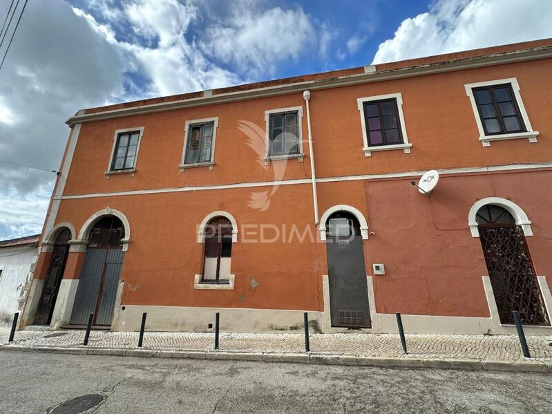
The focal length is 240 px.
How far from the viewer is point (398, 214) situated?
744 cm

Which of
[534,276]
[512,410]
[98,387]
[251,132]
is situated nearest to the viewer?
[512,410]

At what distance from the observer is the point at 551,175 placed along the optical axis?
6855mm

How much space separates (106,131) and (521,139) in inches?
597

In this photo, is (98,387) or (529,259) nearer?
(98,387)

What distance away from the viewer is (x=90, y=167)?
33.8 feet

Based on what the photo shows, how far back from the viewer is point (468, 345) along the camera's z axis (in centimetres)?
543

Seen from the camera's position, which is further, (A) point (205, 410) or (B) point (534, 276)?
(B) point (534, 276)

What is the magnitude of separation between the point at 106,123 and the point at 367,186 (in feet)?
37.0

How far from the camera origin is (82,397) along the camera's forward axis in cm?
392

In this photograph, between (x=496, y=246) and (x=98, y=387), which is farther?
(x=496, y=246)

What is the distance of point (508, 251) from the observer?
6723mm

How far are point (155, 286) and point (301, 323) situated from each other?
5.08 m

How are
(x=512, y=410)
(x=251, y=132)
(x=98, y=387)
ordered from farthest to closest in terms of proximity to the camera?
(x=251, y=132) > (x=98, y=387) > (x=512, y=410)

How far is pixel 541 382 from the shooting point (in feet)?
12.8

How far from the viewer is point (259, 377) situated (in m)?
4.37

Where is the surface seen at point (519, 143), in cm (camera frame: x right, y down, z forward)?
(724, -189, 725)

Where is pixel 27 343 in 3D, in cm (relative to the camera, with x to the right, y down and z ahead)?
(-703, 386, 693)

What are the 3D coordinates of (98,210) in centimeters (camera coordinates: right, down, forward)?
(-695, 14, 957)

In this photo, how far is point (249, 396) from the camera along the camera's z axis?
12.3ft

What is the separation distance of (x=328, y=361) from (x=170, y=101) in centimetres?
1070

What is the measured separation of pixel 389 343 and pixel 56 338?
9458 millimetres

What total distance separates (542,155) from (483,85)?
108 inches
